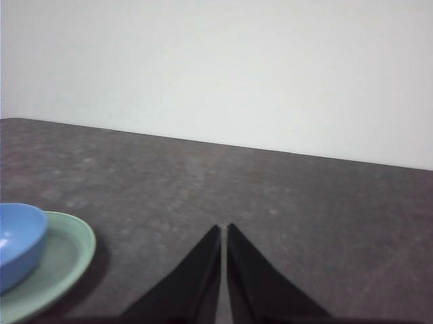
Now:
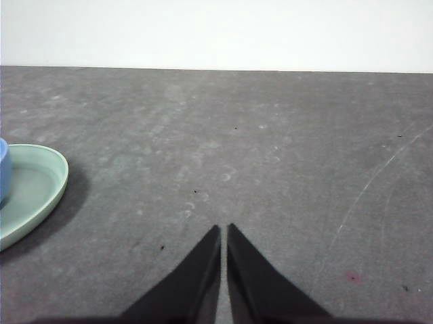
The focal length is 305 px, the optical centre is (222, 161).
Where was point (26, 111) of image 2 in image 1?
[59, 172]
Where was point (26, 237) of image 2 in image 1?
[50, 308]
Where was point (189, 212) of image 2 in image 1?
hidden
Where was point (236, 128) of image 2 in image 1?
[248, 210]
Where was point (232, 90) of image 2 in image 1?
[247, 169]
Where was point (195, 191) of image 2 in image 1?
hidden
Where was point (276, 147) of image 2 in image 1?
[284, 236]
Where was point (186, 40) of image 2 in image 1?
[209, 117]
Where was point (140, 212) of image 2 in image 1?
hidden
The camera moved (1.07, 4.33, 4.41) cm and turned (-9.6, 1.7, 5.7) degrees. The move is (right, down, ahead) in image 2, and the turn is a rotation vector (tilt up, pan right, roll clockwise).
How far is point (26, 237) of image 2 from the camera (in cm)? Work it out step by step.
In image 1: (50, 308)
Lens distortion: small
With the camera's turn undone = (50, 308) rotated by (9.6, -1.7, -5.7) degrees = (62, 267)
Parallax in x = 62 - 26 = 36 px
Pixels from centre = 62 - 222 = -160 px
Depth = (focal length * move right - pixels from centre * move ahead) / parallax = (305 * 1.07 - (-160) * 4.41) / 36 = (326.35 - (-705.6)) / 36 = 1031.95 / 36 = 28.7 cm
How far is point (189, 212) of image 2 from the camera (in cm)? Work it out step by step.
In image 1: hidden, so can't triangulate
Estimated depth: about 29.9 cm
